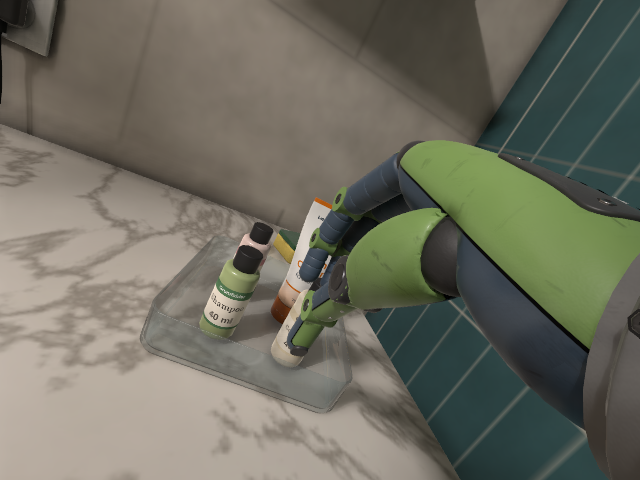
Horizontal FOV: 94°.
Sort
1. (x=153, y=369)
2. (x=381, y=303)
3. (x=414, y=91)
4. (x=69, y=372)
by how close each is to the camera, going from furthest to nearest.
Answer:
(x=414, y=91) → (x=153, y=369) → (x=69, y=372) → (x=381, y=303)

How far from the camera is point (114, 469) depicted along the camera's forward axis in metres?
0.16

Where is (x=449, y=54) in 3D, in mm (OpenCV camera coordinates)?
(245, -351, 566)

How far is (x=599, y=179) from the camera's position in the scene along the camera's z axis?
0.44 metres

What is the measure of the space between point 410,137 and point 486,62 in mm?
200

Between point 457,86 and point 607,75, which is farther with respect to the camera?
point 457,86

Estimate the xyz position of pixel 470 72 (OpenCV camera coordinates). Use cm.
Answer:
(29.7, -33.1, 59.2)

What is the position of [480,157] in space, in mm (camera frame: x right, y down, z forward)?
(46, -24, 86)

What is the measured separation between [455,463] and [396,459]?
333 millimetres

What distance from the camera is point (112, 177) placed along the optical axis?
1.513ft

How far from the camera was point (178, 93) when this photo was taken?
19.08 inches

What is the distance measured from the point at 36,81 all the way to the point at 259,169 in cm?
33.9

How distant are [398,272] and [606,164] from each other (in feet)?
1.77

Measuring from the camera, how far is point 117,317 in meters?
0.24

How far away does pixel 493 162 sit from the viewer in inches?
3.22

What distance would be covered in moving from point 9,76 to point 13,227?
31.1 cm

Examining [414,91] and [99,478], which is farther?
[414,91]

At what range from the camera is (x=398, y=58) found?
21.51 inches

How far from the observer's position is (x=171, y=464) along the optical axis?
172 millimetres

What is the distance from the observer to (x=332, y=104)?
1.811ft

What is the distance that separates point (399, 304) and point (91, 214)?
1.278 feet

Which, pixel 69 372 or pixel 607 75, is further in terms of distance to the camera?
pixel 607 75

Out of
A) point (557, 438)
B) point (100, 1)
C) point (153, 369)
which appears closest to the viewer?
point (153, 369)
